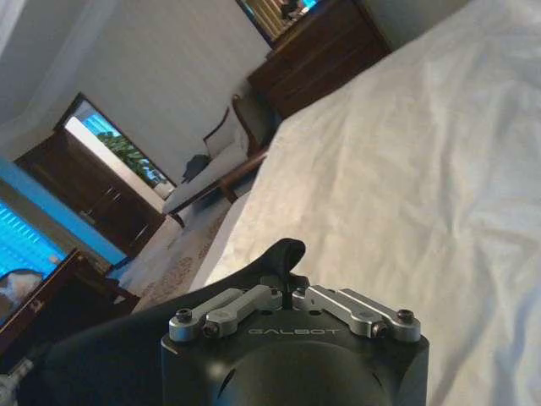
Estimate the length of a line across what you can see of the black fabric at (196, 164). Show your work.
True span ~ 42.0 cm
Edge pixels: (183, 178), (206, 155)
Span in pixels = sqrt((206 - 183)**2 + (178 - 155)**2) = 33 px
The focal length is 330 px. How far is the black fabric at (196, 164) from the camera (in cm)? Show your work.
Distance from the camera = focal length * true span / span in pixels = 330 * 42.0 / 33 = 420.0 cm
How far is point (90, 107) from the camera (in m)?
4.39
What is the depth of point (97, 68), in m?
3.98
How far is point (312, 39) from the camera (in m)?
2.79
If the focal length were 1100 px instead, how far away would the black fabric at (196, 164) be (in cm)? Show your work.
Distance from the camera = focal length * true span / span in pixels = 1100 * 42.0 / 33 = 1400.0 cm
